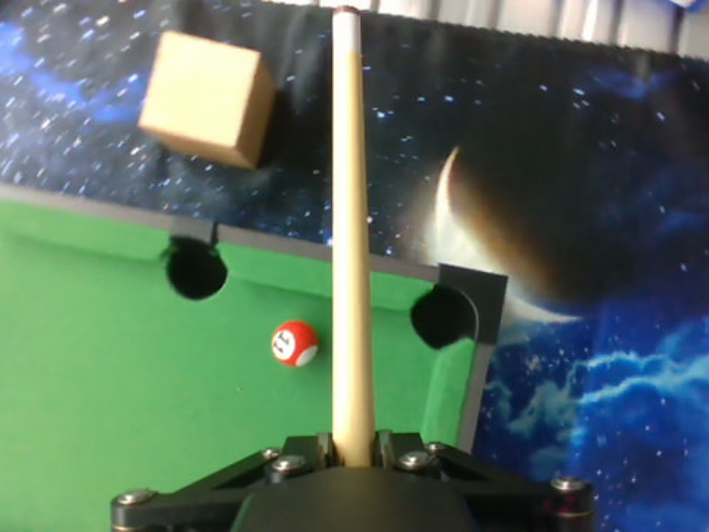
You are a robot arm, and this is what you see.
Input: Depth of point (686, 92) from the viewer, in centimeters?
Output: 42.6cm.
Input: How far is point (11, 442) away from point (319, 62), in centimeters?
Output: 29.5cm.
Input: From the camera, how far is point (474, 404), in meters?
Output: 0.353m.
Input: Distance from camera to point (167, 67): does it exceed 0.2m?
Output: Yes.
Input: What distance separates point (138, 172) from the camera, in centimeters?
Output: 44.4cm.
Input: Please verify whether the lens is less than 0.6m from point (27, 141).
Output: Yes.
